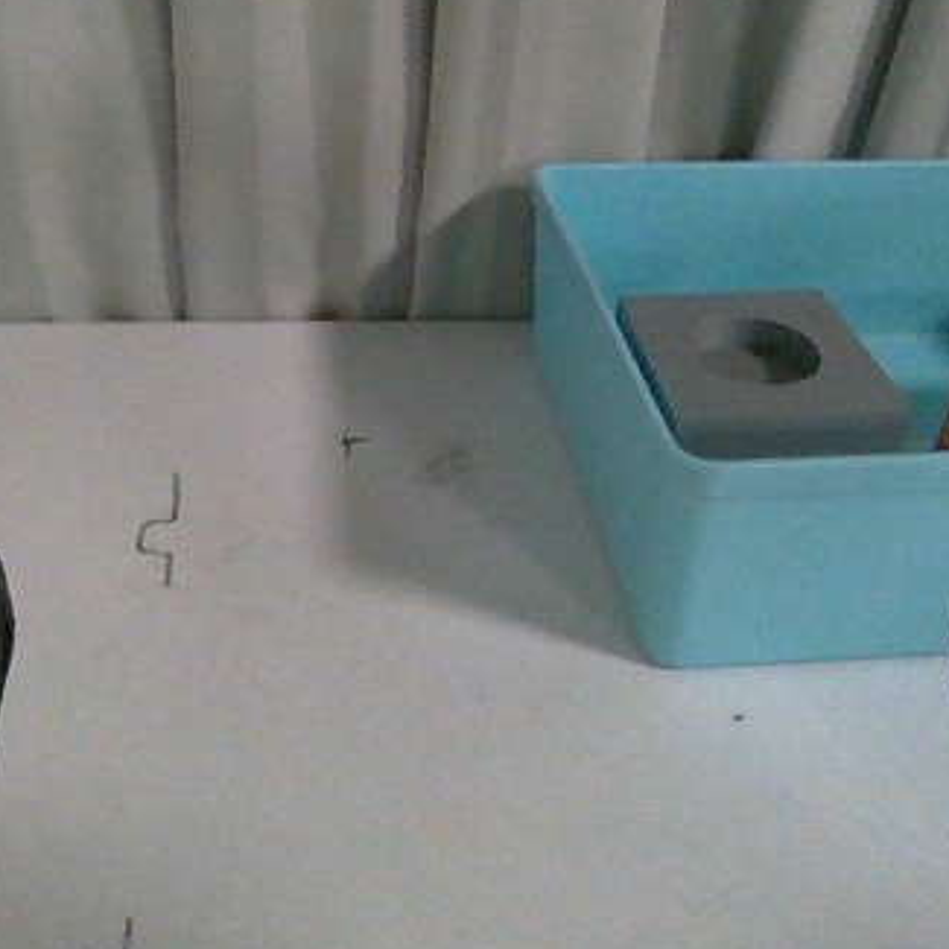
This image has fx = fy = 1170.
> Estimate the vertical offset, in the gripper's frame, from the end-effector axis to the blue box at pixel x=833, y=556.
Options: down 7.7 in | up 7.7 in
down 7.7 in
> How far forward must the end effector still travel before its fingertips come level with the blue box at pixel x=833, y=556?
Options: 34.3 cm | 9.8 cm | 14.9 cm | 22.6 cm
22.6 cm
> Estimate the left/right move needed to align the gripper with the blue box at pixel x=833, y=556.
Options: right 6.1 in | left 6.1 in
right 6.1 in
